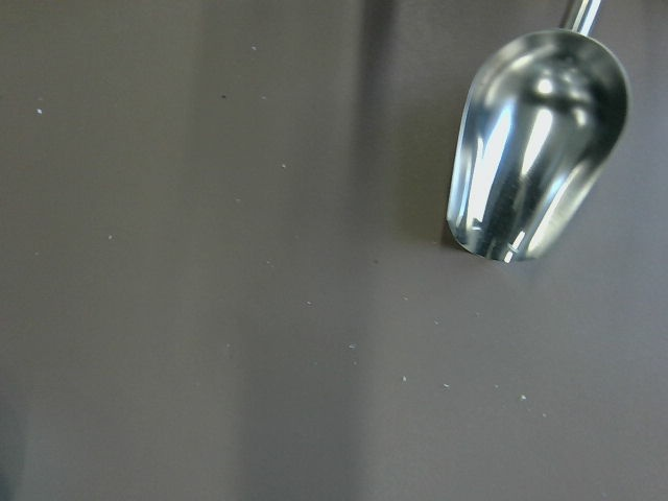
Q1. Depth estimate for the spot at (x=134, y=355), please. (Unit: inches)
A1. 14.1 inches

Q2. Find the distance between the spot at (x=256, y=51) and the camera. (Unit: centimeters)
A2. 36.3 centimeters

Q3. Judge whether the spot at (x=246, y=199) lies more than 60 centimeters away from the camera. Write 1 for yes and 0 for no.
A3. 0

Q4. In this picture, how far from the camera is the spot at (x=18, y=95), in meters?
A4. 0.380 meters

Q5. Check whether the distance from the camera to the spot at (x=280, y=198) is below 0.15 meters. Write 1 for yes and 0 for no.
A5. 0

